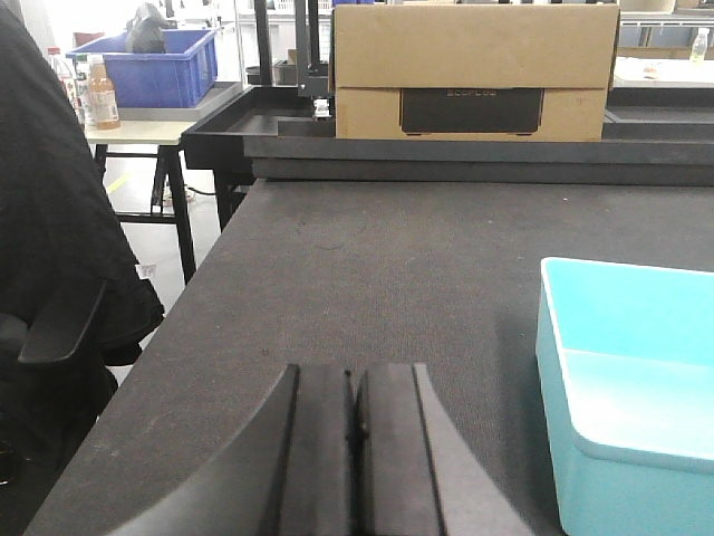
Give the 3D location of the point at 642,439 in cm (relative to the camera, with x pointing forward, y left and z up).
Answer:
(44.4, -23.9, -15.7)

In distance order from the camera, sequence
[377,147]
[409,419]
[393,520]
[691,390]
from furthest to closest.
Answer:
[377,147] > [691,390] > [409,419] > [393,520]

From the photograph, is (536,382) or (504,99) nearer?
(536,382)

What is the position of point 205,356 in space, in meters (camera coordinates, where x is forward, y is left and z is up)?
(0.567, 0.141, -0.117)

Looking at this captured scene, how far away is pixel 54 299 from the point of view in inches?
34.46

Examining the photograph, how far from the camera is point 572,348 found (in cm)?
55.0

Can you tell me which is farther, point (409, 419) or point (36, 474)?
point (36, 474)

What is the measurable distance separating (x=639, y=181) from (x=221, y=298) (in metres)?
0.76

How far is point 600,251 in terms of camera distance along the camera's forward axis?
2.479 feet

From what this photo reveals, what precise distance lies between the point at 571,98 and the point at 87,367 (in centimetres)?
96.8

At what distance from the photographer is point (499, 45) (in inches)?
36.86

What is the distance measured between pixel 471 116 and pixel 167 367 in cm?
68.7

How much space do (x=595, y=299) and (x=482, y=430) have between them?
0.17 m

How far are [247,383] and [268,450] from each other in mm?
463

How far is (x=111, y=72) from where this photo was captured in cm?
159.4

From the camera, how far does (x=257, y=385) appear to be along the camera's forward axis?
52.3 cm

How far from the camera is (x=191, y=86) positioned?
1.62 meters

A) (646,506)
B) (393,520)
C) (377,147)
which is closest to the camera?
(393,520)

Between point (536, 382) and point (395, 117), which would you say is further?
point (395, 117)

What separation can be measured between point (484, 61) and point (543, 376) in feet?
2.06

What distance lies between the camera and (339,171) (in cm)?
99.5

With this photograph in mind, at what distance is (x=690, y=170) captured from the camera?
96.9cm

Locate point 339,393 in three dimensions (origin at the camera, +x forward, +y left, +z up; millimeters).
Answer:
(96, 1, -26)
